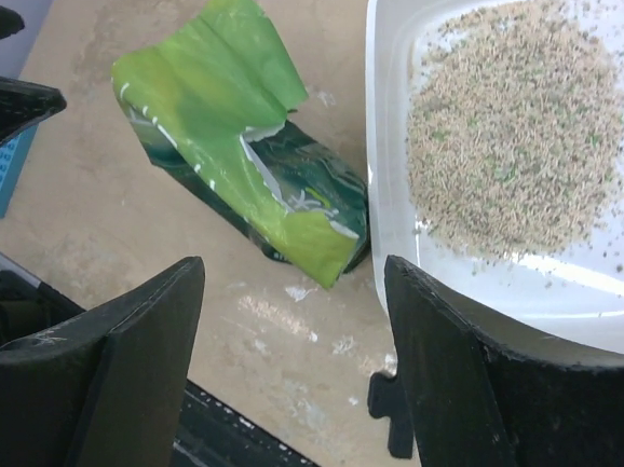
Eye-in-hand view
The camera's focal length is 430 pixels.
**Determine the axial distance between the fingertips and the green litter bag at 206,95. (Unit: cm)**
17.5cm from the fingertips.

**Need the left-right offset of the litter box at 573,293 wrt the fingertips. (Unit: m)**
From here, 0.236m right.

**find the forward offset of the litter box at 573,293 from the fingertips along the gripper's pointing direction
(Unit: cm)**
The litter box at 573,293: 9.4cm.

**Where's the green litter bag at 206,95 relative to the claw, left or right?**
Pretty sure it's left.

